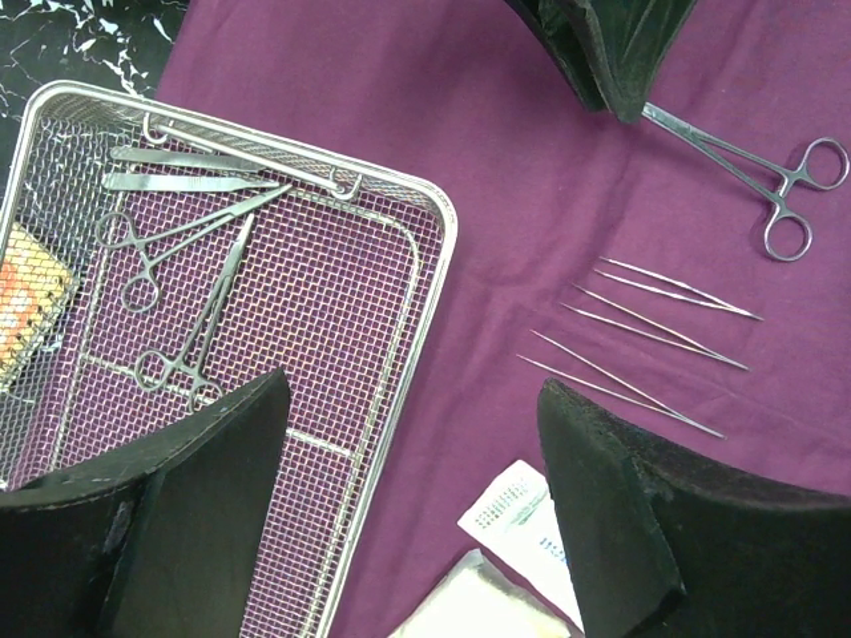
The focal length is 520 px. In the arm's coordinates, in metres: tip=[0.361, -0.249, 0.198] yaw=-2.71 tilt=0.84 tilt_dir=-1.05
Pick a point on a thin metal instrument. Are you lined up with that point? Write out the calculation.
Thin metal instrument: pixel (689, 133)
Going straight down, the gripper lands at: (443, 341)
Gap right in the image ≈ 0.145 m
Gap up in the image ≈ 0.125 m
Image right, in the arm's axes = (cos(yaw), sin(yaw)) = (cos(-2.71), sin(-2.71)) = (-0.908, -0.418)
Image up, in the arm's axes = (-sin(yaw), cos(yaw)) = (0.418, -0.908)
Move = gap right × image right + gap up × image up = 0.145 × (-0.908, -0.418) + 0.125 × (0.418, -0.908) = (-0.079, -0.174) m
Goal = tip + move = (0.361, -0.249) + (-0.079, -0.174) = (0.282, -0.423) m
Length of the move = √((-0.079)² + (-0.174)²) = 0.191 m
Lined up (within 0.02 m)? 0.191 ≥ 0.02, so no
